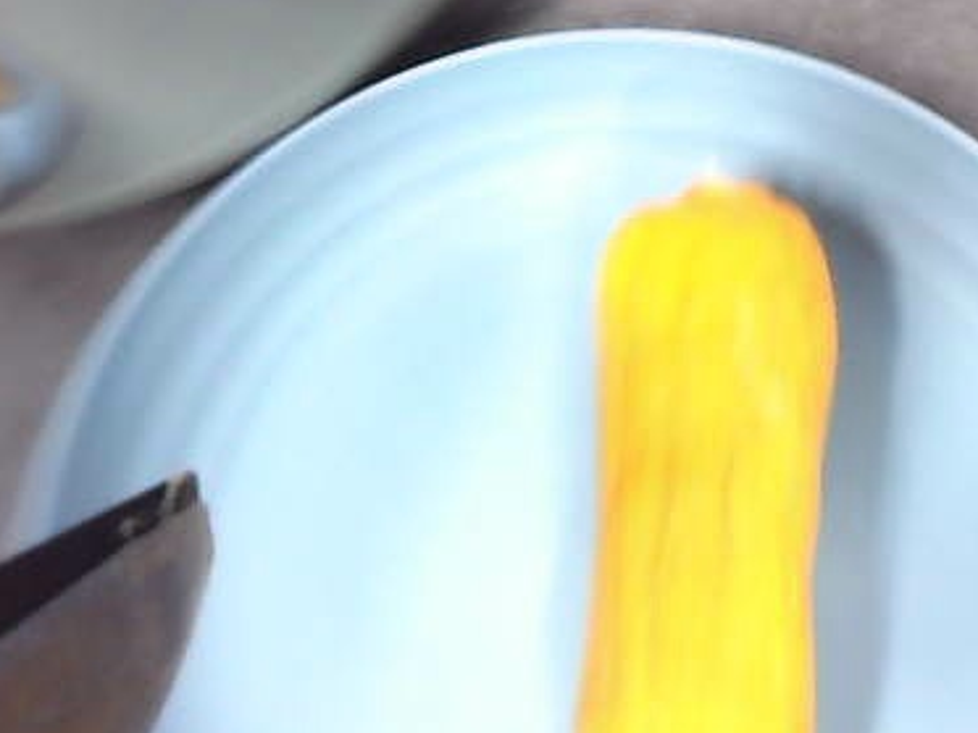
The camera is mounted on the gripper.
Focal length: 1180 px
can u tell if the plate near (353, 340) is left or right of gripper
Easy: left.
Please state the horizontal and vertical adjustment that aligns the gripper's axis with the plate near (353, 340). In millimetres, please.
Shift 53 mm left and 22 mm down.
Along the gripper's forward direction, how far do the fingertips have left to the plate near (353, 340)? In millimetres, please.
94 mm more.
